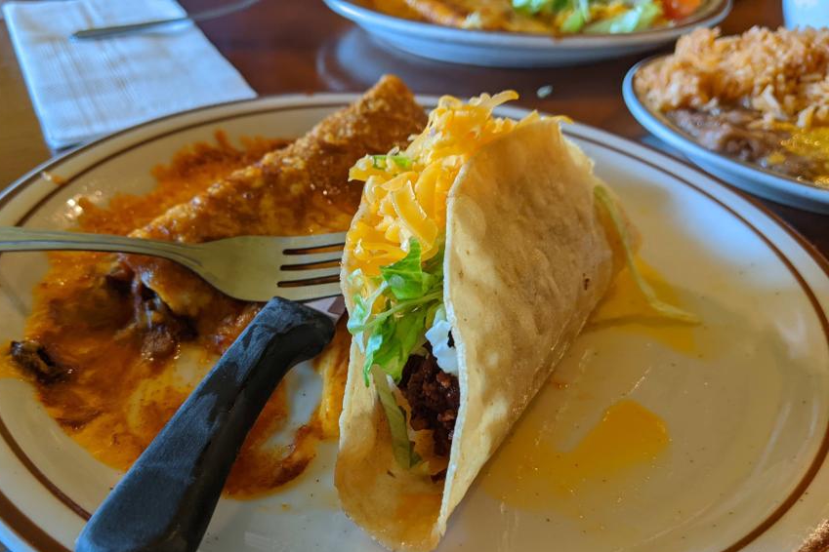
The folded corn tortilla located at <493, 325> is roughly 7.1 cm across.
The folded corn tortilla located at <493, 325> appears at a camera distance of 25.1 cm.
Measured from the camera, the knife located at <194, 456> is 21.8 cm away.
